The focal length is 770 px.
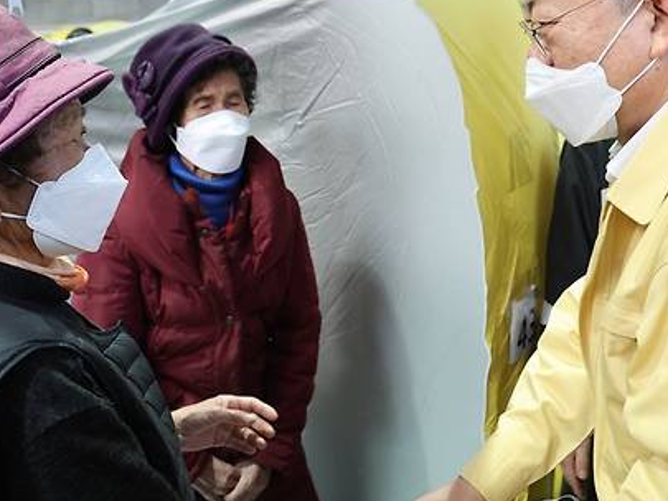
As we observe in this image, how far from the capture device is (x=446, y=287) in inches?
78.5

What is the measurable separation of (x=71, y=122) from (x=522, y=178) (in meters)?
1.07

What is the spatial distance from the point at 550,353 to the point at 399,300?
869 millimetres

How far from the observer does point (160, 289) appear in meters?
1.58

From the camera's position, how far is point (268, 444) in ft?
5.64

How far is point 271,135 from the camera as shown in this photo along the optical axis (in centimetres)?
221

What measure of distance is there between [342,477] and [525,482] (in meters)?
1.19

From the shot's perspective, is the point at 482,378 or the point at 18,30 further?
the point at 482,378

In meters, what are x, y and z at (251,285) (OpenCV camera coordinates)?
(-0.17, 0.07, 1.65)

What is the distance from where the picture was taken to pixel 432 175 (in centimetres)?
197

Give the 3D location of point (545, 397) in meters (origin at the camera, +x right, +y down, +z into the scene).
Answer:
(0.34, 0.24, 1.23)

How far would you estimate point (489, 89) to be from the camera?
1.64m

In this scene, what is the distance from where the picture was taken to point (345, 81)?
209cm

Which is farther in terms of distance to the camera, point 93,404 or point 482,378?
point 482,378

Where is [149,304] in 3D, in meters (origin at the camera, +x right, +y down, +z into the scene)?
(-0.37, 0.11, 1.58)

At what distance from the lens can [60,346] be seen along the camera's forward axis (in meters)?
0.80

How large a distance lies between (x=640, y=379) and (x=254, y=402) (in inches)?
28.3

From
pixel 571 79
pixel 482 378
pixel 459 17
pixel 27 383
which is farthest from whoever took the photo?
pixel 482 378

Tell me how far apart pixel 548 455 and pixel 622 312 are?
0.46 metres

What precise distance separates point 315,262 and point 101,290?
79cm

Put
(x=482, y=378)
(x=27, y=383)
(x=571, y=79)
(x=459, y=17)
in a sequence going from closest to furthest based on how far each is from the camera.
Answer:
(x=27, y=383) → (x=571, y=79) → (x=459, y=17) → (x=482, y=378)

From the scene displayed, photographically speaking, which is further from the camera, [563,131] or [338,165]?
[338,165]

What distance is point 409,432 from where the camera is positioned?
2.15 metres
